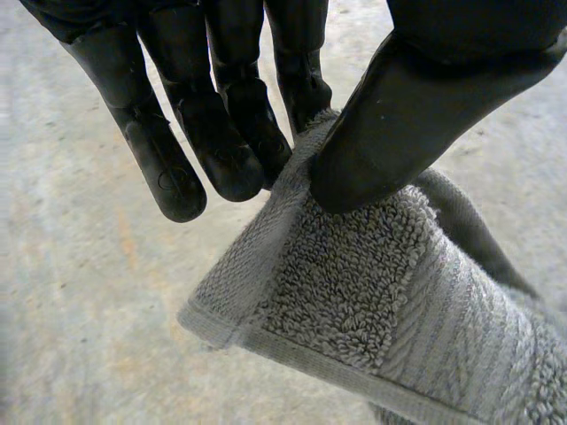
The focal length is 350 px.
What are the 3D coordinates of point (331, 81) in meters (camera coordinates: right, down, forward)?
(0.096, -0.272, 0.705)

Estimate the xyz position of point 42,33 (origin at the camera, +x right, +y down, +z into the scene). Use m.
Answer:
(-0.447, -0.337, 0.636)

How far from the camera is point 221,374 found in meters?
0.534

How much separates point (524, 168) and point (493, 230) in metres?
0.159

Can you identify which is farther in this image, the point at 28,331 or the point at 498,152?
the point at 498,152

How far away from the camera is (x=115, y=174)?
0.588m

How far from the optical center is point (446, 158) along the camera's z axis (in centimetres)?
68.7

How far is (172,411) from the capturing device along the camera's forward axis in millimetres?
514

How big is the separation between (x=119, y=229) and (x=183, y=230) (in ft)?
0.339

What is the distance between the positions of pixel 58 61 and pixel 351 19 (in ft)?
1.937

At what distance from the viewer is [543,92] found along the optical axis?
767 mm

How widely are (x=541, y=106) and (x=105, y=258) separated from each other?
92.5cm

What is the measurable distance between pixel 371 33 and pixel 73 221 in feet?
2.288

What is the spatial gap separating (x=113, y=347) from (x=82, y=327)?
5.7cm

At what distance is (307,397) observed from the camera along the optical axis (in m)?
0.539

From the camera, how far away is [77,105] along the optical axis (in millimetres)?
609

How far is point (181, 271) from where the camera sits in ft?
1.855

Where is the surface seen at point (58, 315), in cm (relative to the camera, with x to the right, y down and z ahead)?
(-34.3, 15.3, 52.5)

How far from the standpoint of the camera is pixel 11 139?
57.5 cm
